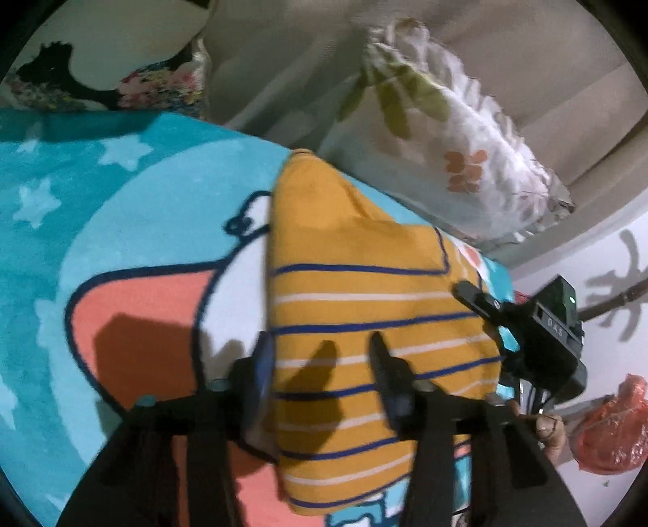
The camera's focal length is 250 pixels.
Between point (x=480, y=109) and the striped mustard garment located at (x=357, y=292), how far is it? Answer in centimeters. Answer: 26.4
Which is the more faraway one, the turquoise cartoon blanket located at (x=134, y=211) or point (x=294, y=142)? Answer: point (x=294, y=142)
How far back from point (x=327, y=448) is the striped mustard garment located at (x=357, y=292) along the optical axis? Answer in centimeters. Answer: 5.8
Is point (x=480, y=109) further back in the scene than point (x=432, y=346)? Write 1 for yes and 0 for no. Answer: 1
